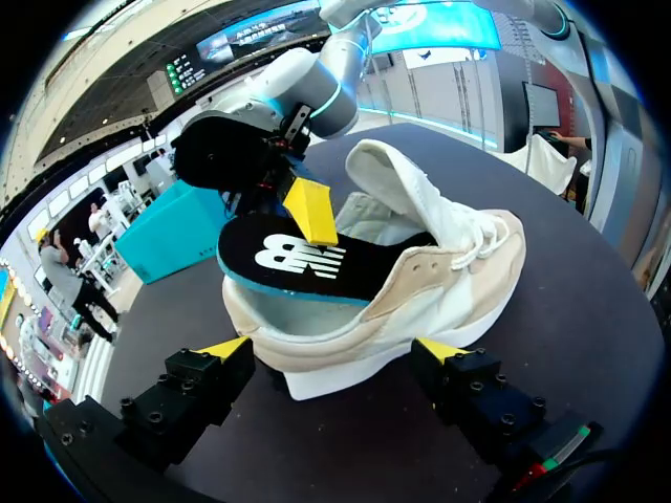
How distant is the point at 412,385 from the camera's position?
0.152m

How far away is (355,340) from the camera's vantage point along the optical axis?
0.396ft

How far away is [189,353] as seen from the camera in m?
0.065

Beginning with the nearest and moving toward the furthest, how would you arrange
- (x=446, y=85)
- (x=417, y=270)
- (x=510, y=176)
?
(x=417, y=270)
(x=510, y=176)
(x=446, y=85)

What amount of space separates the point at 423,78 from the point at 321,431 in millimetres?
5075

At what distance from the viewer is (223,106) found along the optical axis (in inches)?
8.15

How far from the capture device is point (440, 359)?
0.076 metres

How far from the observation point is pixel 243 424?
15.4 cm

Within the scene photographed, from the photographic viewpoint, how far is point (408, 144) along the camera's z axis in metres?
0.577

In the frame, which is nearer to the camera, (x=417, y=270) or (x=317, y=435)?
(x=417, y=270)

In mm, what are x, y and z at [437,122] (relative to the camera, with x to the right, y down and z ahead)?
(2115, -2734, 3531)

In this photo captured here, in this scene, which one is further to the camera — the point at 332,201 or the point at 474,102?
the point at 474,102

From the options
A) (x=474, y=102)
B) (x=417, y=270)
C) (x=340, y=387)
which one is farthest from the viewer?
(x=474, y=102)

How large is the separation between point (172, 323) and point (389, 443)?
0.354m

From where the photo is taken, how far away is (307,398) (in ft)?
0.546

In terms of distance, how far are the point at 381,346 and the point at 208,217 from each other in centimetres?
35.5

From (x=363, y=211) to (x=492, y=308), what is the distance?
13.3 cm

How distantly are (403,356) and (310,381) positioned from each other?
0.268 ft

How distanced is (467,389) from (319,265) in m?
0.093

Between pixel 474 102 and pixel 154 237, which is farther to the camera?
pixel 474 102

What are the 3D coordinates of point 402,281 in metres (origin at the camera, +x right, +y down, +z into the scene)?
(0.036, 0.013, 0.113)

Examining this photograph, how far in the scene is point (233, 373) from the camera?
75mm

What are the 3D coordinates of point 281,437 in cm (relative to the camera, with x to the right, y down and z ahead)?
(-4.5, 15.7, 14.1)
